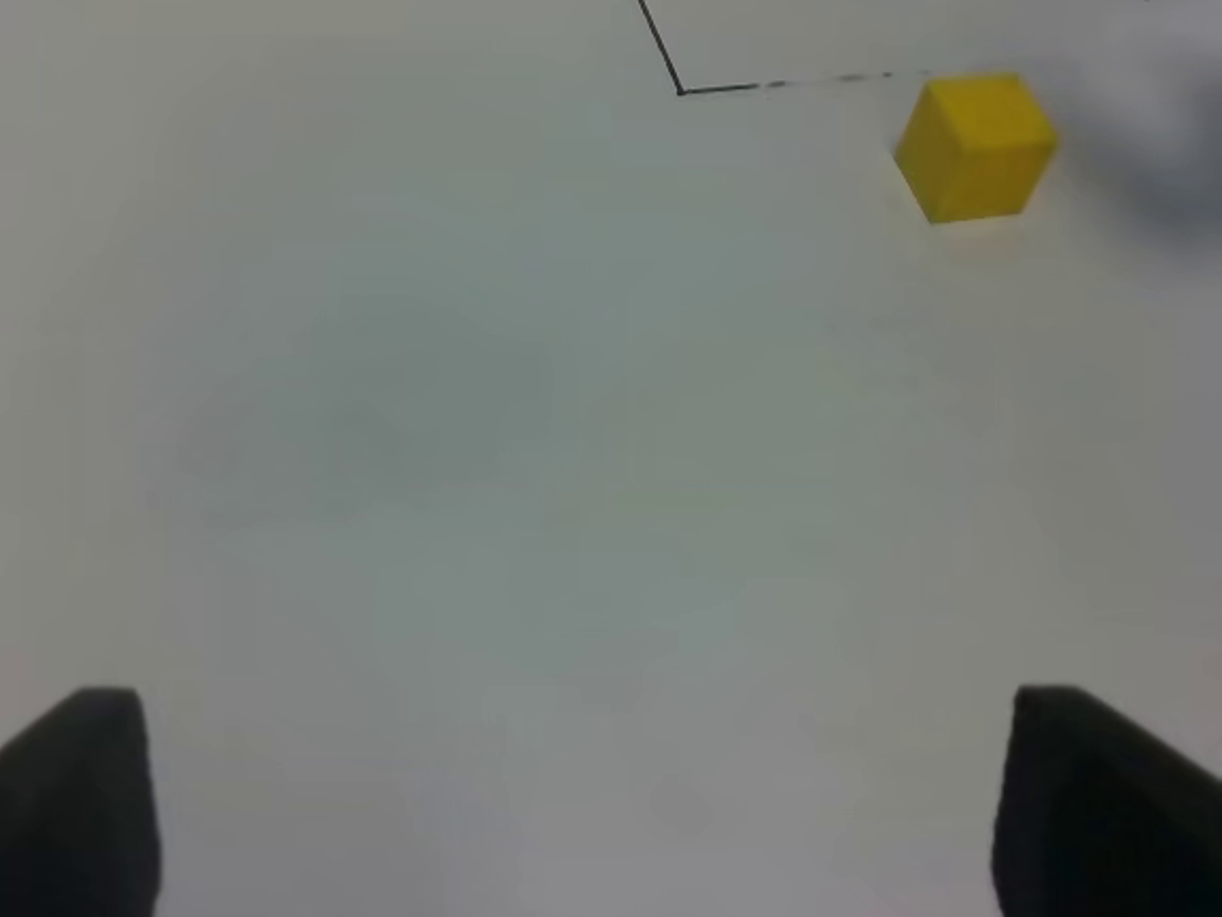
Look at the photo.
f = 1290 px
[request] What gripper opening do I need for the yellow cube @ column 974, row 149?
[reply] I'd estimate 6.0 cm.
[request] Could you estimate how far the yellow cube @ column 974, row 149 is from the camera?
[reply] The yellow cube @ column 974, row 149 sits about 48.0 cm away.
